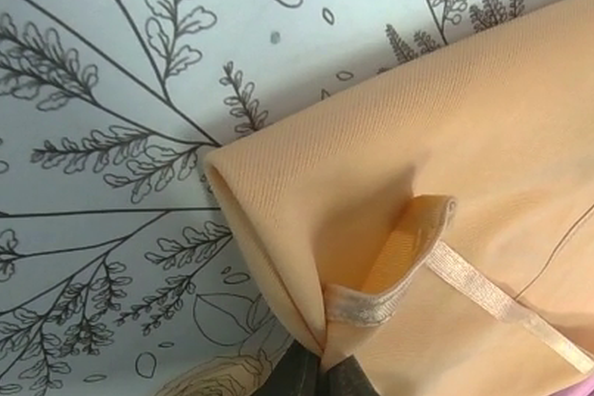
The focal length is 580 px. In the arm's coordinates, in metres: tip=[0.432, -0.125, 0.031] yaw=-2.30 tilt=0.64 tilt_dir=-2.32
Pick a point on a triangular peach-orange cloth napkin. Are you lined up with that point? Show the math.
Triangular peach-orange cloth napkin: at (550, 190)
Going straight down, the gripper lands at: (302, 329)
Offset right in the image: about 0.087 m
Offset up in the image: about 0.009 m
Image right, in the arm's axes = (cos(yaw), sin(yaw)) = (cos(-2.30), sin(-2.30)) = (-0.666, -0.746)
Image up, in the arm's axes = (-sin(yaw), cos(yaw)) = (0.746, -0.666)
Move = offset right * image right + offset up * image up = 0.087 * (-0.666, -0.746) + 0.009 * (0.746, -0.666) = (-0.051, -0.071) m
New position = tip + move = (0.432, -0.125) + (-0.051, -0.071) = (0.381, -0.196) m
Length of the move = sqrt((-0.051)^2 + (-0.071)^2) = 0.087 m
Lined up (within 0.02 m)? 0.087 >= 0.02, so no
